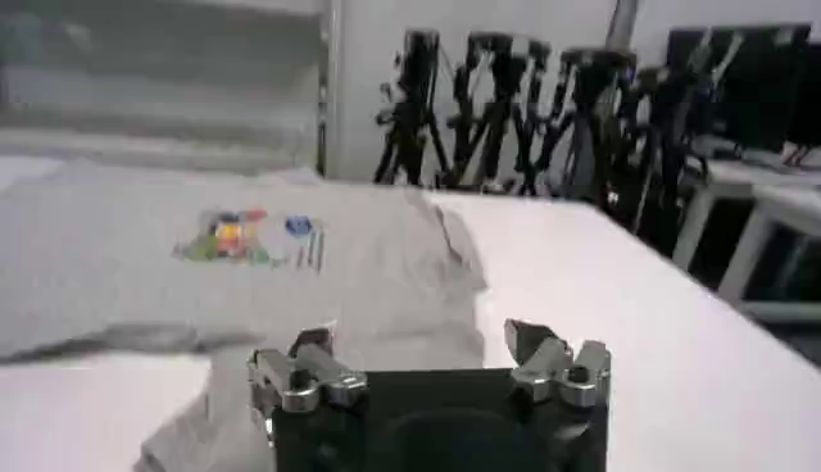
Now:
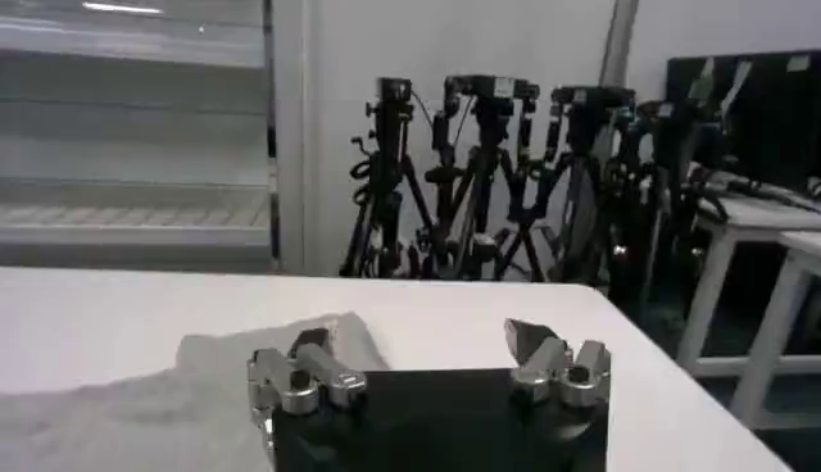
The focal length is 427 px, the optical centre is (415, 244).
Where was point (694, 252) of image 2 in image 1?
[677, 204]
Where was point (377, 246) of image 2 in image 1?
[402, 183]
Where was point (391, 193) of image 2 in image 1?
[416, 135]
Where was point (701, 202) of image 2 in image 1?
[687, 158]
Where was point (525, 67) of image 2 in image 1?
[537, 29]
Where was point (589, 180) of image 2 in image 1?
[590, 137]
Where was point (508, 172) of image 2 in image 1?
[518, 125]
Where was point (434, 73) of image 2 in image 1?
[453, 31]
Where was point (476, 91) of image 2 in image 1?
[495, 48]
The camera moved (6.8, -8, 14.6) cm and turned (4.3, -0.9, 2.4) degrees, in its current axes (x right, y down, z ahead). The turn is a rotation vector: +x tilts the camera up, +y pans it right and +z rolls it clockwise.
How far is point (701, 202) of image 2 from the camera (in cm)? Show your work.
Same point in image 1: (687, 158)
Lens distortion: small
Without the rotation = (687, 158) rotated by (-4.3, 0.9, -2.4) degrees = (690, 179)
Disparity in y = 179 − 202 = -23 px
Pixels from centre = 179 − 244 = -65 px
Depth = (focal length × move down − pixels from centre × move ahead) / disparity = (427 × (-8) − (-65) × 14.6) / (-23) = (-3416 − (-949)) / (-23) = -2467 / (-23) = 107.3 cm
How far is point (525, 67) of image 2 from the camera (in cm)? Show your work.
Same point in image 1: (537, 29)
Lens distortion: small
Without the rotation = (537, 29) rotated by (-4.3, 0.9, -2.4) degrees = (532, 62)
Disparity in x = 532 − 525 = 7 px, too small to triangulate
Depth by eye ≈ 148.3 cm
